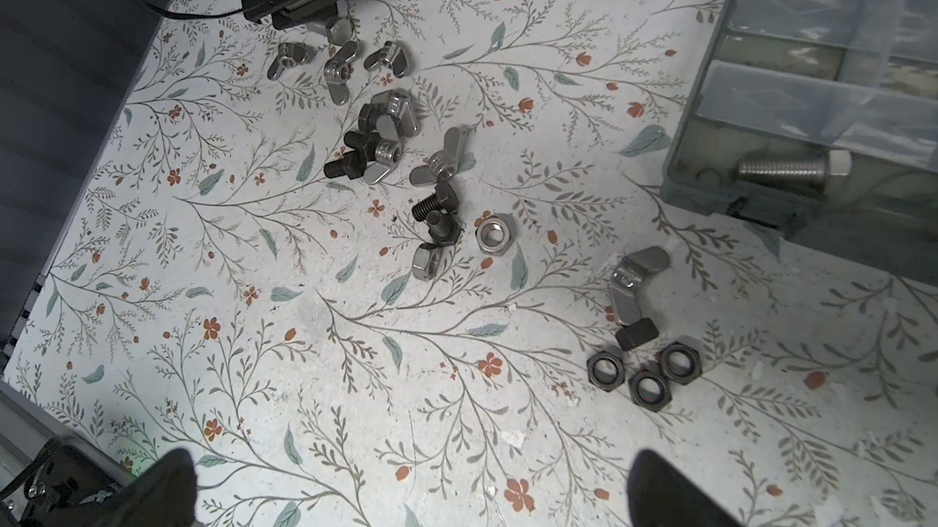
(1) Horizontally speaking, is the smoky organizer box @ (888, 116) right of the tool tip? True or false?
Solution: True.
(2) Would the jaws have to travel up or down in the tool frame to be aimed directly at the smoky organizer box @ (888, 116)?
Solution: In gripper coordinates, the vertical direction toward the smoky organizer box @ (888, 116) is up.
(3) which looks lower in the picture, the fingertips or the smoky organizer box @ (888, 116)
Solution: In the picture, the fingertips appear lower than the smoky organizer box @ (888, 116).
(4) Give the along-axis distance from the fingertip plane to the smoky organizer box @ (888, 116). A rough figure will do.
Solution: For the fingertips to be even with the smoky organizer box @ (888, 116), the arm must advance 16 centimetres.
